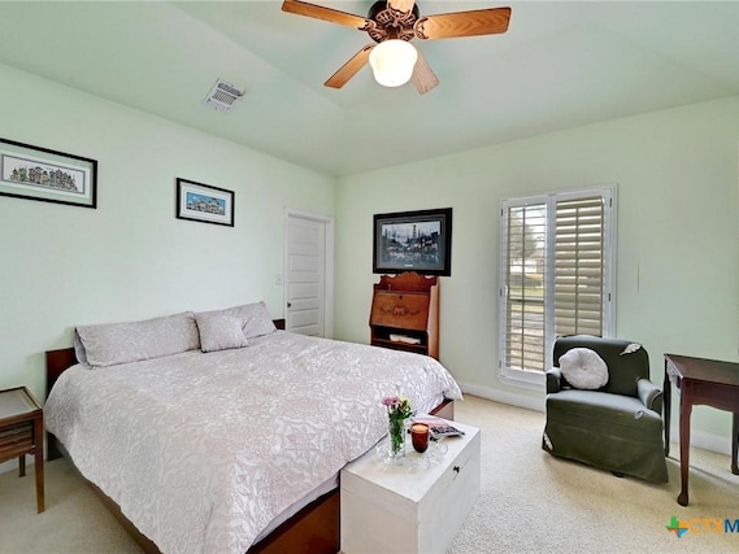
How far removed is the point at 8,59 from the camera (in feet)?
7.26

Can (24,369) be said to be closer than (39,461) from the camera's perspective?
No

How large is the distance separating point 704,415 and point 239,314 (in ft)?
13.0

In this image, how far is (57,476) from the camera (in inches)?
86.6

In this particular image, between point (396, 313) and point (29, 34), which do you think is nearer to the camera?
point (29, 34)

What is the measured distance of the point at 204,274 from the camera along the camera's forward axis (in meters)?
3.37

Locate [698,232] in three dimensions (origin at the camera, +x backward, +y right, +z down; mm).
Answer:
(-2754, 2547, -344)

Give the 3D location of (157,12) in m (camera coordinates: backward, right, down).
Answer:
(-2.21, -1.38, -1.72)

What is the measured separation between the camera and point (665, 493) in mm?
2129

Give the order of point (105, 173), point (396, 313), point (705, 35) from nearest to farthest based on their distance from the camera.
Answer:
point (705, 35) < point (105, 173) < point (396, 313)

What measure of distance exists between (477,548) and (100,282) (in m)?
3.08

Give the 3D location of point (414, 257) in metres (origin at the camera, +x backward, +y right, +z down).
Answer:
(-4.20, 0.54, -0.24)

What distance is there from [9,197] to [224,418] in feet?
7.36

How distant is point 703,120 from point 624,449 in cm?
253

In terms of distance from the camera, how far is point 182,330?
2870 mm

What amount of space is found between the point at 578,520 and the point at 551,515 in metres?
0.13

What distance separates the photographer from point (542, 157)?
3.40 m

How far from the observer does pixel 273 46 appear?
258 centimetres

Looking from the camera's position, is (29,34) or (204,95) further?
(204,95)

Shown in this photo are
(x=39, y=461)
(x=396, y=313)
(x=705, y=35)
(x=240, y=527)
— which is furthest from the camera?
(x=396, y=313)

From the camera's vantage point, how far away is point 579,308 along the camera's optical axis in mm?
3185

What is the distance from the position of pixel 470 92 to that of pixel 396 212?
1.58 meters

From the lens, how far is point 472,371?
150 inches
